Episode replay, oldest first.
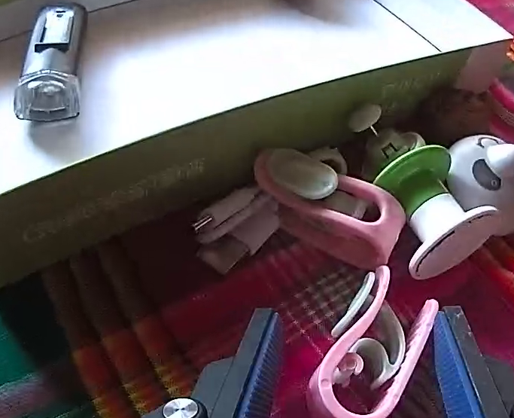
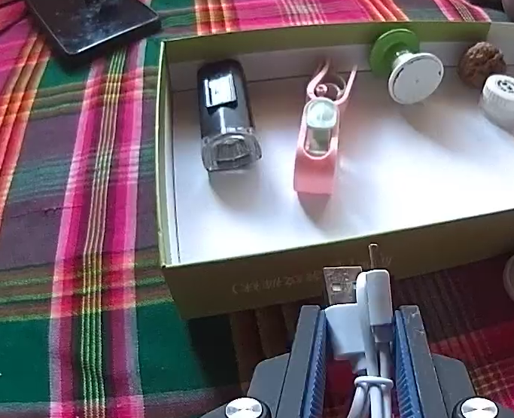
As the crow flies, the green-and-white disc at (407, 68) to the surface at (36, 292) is 211 millimeters.
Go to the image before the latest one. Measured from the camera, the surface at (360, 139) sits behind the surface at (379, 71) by 25 millimeters.
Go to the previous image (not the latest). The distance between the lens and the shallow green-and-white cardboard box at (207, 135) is 132 millimeters.
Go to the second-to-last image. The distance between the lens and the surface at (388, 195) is 136 millimeters.
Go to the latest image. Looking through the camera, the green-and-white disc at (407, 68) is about 227 millimeters away.
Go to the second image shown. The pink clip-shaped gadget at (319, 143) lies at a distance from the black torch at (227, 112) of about 46 millimeters.
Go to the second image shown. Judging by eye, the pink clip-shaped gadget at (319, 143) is 205 millimeters from the camera.
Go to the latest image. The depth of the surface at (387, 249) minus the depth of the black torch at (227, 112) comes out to -58 millimeters.
